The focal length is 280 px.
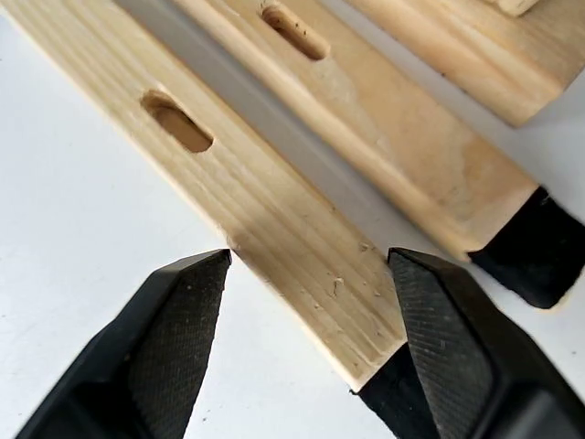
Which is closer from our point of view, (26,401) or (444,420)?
(444,420)

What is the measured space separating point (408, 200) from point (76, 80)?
14.1 cm

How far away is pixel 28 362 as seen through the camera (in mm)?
109

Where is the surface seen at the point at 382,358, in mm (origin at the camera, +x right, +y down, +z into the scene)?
(27, 40, 92)

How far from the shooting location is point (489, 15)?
0.101m

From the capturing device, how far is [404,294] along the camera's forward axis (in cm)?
8.3

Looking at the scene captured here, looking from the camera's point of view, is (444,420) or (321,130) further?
(321,130)

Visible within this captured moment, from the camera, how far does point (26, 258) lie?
116 millimetres

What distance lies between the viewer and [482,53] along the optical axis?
0.105 metres

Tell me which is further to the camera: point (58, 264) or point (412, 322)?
point (58, 264)

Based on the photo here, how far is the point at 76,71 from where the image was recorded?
0.112m

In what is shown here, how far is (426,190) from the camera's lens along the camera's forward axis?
0.321 ft

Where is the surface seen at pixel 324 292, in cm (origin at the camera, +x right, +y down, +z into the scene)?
(0.9, 1.9, 9.7)

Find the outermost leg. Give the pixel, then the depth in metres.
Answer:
(274, 219), 0.101 metres

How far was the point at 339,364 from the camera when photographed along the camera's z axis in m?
0.093

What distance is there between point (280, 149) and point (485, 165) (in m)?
0.080

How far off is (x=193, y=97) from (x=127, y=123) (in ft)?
0.090
